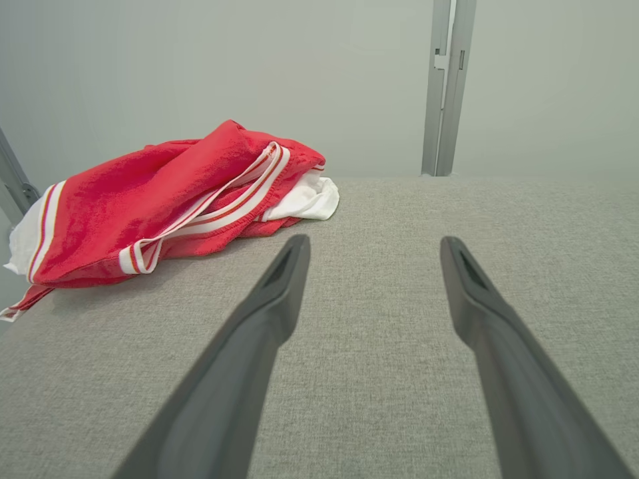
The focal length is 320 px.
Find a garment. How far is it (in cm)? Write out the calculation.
Position in the image: (191, 193)
Edge pixels: (12, 255), (321, 155)
Apparent span = √((321 − 12)² + (255 − 155)²) = 325 px
Actual span ≈ 32.3 cm
Depth = focal length × actual span ÷ apparent span = 320 × 32.3 ÷ 325 = 31.8 cm
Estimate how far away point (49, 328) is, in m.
0.25
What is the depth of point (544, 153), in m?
0.74
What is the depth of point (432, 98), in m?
0.68
